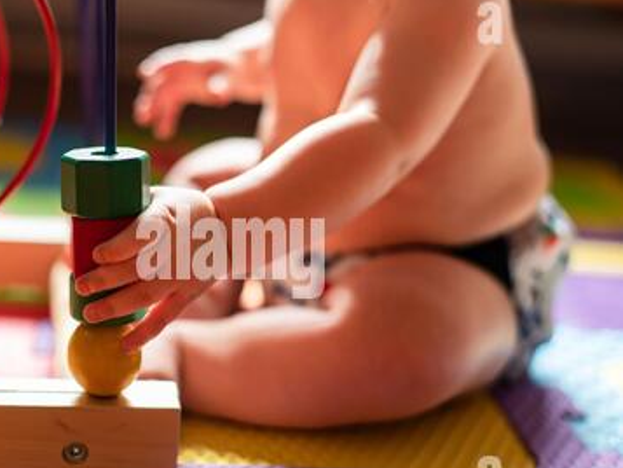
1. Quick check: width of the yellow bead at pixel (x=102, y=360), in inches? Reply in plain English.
Something like 1.0 in.
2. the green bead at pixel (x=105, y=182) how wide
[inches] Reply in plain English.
Looks like 1.1 in.
